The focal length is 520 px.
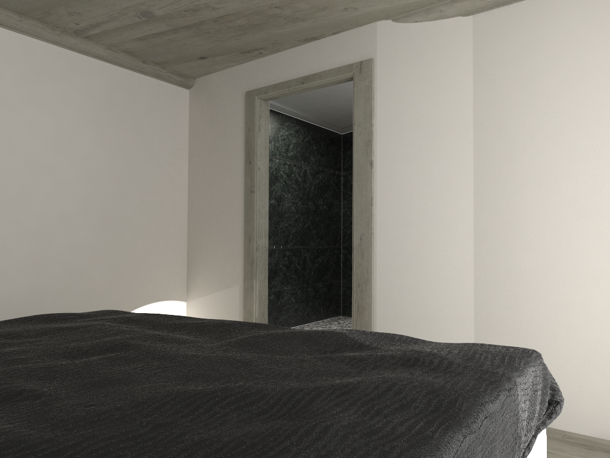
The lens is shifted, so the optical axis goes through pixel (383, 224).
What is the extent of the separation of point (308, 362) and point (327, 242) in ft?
20.3

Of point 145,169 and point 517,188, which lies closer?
point 517,188

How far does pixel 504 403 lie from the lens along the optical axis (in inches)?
48.7

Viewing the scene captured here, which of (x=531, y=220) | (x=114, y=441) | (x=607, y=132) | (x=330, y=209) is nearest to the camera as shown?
(x=114, y=441)

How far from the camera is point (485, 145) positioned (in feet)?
11.5

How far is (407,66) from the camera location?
3791 mm

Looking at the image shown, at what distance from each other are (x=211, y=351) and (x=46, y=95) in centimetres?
350

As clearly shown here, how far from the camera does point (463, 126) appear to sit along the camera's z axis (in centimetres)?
359

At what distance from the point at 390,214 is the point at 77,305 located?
2.71 metres

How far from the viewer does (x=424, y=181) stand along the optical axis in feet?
12.2

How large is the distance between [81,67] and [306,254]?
11.9 ft

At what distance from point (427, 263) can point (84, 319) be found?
6.98 feet

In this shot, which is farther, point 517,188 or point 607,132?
point 517,188

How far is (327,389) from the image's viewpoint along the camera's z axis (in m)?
1.19

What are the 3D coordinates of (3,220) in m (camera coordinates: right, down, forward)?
(-2.77, -0.03, 3.79)

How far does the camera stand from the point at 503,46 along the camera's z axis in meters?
3.44

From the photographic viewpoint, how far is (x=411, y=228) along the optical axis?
374cm

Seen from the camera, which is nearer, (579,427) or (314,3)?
(579,427)

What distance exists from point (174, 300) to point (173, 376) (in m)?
4.10

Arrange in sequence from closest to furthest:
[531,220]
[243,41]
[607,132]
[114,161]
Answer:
[607,132] → [531,220] → [243,41] → [114,161]

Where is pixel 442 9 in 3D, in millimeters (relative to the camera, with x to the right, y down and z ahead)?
(416, -1494, 3607)

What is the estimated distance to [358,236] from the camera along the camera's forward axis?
13.0 ft

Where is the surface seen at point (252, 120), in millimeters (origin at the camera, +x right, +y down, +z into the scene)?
(-1187, -947, 4727)
